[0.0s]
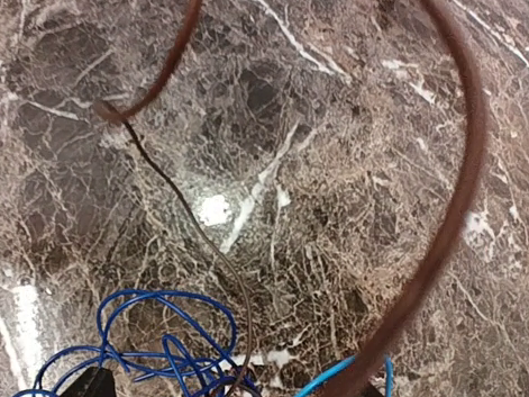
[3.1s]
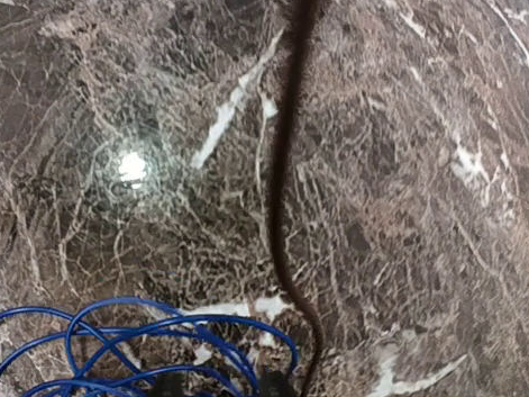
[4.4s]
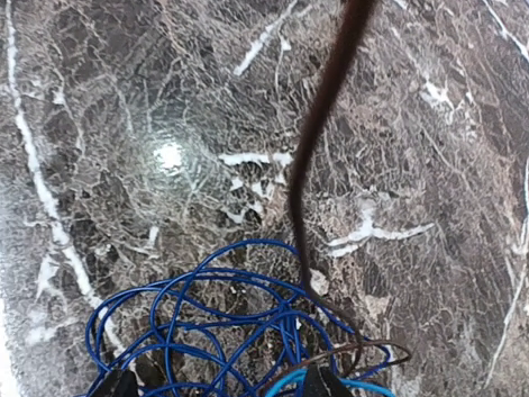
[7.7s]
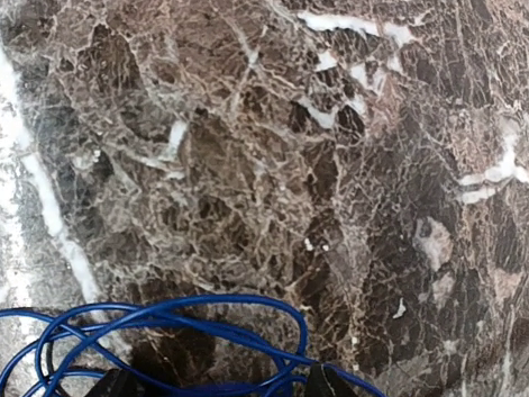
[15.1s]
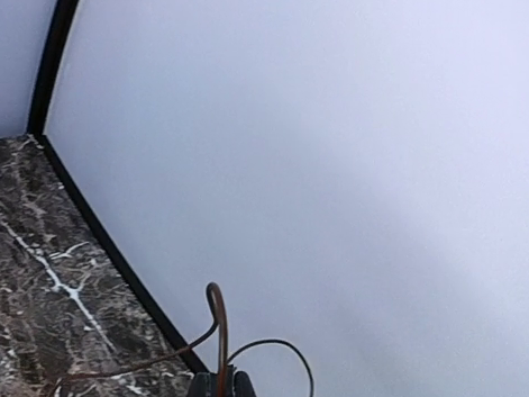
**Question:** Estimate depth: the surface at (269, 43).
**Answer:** 376 mm

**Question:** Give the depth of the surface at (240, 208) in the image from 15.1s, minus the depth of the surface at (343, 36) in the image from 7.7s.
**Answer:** 334 mm

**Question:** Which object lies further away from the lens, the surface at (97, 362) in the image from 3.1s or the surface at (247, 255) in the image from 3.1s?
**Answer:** the surface at (247, 255) in the image from 3.1s

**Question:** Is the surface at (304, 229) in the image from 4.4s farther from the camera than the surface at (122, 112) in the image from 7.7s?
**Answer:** yes

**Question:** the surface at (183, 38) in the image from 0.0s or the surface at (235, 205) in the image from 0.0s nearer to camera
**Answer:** the surface at (235, 205) in the image from 0.0s

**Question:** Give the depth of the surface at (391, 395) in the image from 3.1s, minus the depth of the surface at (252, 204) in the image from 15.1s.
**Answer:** -296 mm

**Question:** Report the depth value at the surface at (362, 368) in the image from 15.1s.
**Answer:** 389 mm

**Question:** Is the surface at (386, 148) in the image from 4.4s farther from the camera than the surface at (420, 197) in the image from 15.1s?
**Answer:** no

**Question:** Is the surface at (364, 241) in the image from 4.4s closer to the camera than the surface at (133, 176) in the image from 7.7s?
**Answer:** no

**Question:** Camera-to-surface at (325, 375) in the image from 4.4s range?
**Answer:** 88 mm

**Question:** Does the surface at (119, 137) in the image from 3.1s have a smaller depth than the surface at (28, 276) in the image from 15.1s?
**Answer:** yes

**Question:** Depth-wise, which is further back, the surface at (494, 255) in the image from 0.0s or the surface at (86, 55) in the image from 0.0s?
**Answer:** the surface at (86, 55) in the image from 0.0s

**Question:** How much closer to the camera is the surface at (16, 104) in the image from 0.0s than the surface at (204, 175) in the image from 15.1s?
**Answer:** 250 mm

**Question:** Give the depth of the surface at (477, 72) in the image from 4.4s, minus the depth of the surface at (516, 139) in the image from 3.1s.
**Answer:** 62 mm

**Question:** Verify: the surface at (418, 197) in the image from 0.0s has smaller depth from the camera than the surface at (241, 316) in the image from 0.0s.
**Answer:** no

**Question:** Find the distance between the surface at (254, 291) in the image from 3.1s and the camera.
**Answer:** 132 mm

